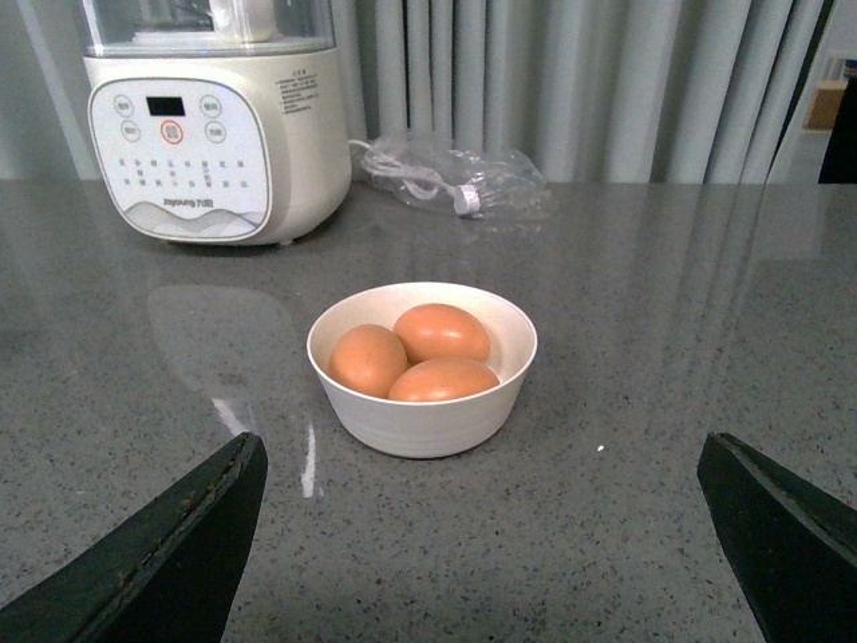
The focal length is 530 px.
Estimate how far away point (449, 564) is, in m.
0.216
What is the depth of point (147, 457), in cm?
27.0
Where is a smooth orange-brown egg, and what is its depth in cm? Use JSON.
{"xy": [435, 331], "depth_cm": 29.9}
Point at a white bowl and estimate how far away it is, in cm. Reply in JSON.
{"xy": [409, 429], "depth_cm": 24.3}
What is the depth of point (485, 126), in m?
0.680
